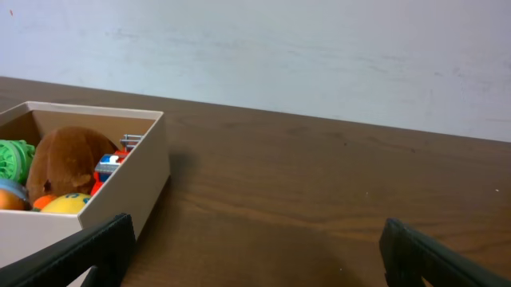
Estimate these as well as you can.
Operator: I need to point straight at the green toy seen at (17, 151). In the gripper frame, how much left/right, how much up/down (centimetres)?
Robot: left by 25.5, down by 5.3
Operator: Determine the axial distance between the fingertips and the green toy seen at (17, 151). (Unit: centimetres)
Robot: 17.3
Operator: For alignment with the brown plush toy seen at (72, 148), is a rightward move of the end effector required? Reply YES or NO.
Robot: NO
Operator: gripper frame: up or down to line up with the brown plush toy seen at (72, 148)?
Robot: down
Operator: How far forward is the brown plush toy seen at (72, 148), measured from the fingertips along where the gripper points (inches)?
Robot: 7.3
